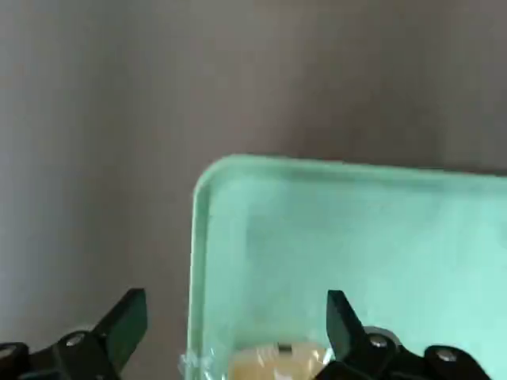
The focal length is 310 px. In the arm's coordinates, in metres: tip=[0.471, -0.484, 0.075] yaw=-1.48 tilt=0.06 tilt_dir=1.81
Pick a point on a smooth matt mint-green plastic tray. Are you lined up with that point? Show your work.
Smooth matt mint-green plastic tray: pixel (409, 241)
Spot straight below the gripper: (251, 248)
Gap right in the image ~ 0.115 m
Gap up in the image ~ 0.007 m
Image right, in the arm's axes = (cos(yaw), sin(yaw)) = (cos(-1.48), sin(-1.48)) = (0.091, -0.996)
Image up, in the arm's axes = (-sin(yaw), cos(yaw)) = (0.996, 0.091)
Move = gap right * image right + gap up * image up = 0.115 * (0.091, -0.996) + 0.007 * (0.996, 0.091) = (0.017, -0.114) m
Goal = tip + move = (0.471, -0.484) + (0.017, -0.114) = (0.488, -0.598) m
Distance to move = sqrt(0.017**2 + (-0.114)**2) = 0.115 m
Lined up (within 0.02 m)? 0.115 >= 0.02, so no
